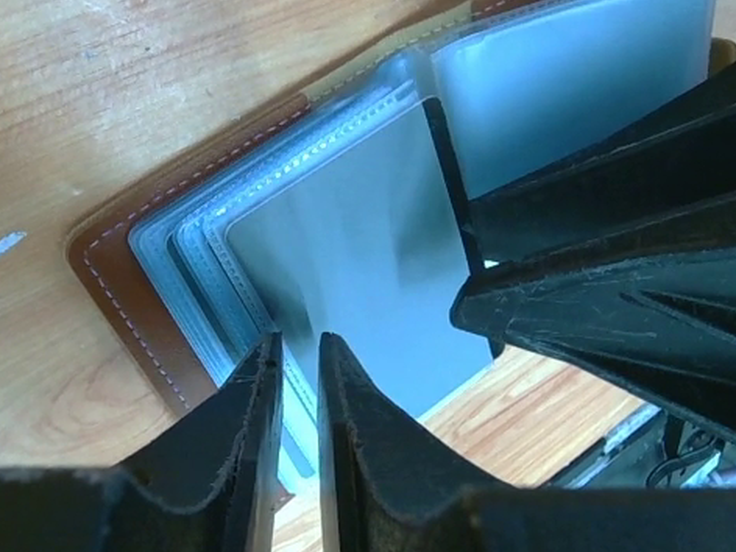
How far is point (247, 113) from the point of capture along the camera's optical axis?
0.134 metres

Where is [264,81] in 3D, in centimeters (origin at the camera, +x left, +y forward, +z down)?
(2.1, 13.3, -3.9)

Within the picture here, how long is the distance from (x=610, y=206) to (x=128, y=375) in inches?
4.47

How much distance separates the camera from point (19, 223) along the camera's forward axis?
11.5cm

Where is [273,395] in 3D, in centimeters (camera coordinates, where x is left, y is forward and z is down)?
(1.6, 11.1, 2.0)

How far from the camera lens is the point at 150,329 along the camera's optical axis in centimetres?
13.7

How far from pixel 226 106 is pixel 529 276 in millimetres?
70

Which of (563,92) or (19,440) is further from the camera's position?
(563,92)

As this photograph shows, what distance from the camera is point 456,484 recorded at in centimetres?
7.5

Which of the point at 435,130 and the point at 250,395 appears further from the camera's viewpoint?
the point at 435,130

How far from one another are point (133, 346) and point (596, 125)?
0.118 m

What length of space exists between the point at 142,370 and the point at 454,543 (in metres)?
0.117

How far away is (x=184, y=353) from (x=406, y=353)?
0.186 feet

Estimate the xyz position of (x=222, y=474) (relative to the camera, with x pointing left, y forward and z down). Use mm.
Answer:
(16, 73, 22)

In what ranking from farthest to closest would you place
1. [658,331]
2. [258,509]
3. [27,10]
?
1. [658,331]
2. [27,10]
3. [258,509]

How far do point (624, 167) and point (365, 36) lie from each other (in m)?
0.062

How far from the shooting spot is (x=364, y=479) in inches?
2.89

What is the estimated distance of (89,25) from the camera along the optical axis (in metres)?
0.108

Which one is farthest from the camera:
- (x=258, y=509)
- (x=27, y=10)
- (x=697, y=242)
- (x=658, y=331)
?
(x=658, y=331)

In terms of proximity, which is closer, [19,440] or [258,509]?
[258,509]

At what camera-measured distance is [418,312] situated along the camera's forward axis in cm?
16.9

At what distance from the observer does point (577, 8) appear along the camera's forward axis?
0.486 ft

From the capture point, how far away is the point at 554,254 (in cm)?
14.2
